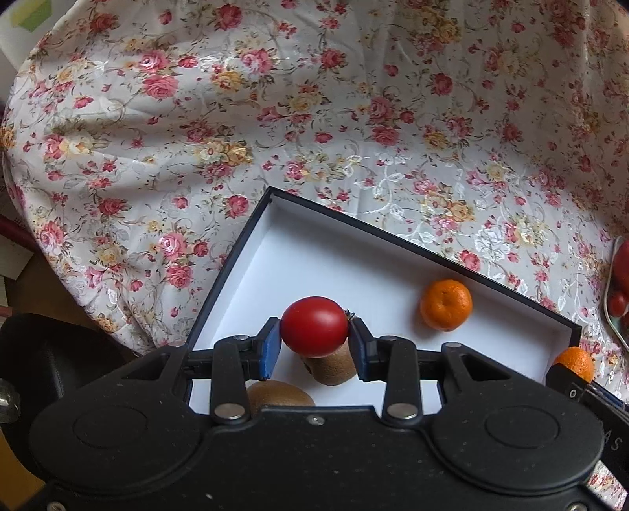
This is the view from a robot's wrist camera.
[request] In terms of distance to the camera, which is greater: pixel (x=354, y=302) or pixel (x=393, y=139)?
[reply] pixel (x=393, y=139)
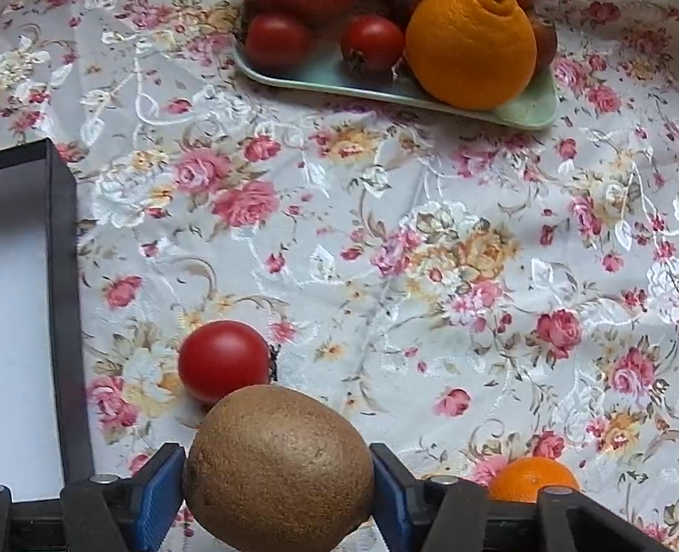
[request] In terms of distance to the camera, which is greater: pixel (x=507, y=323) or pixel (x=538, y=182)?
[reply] pixel (x=538, y=182)
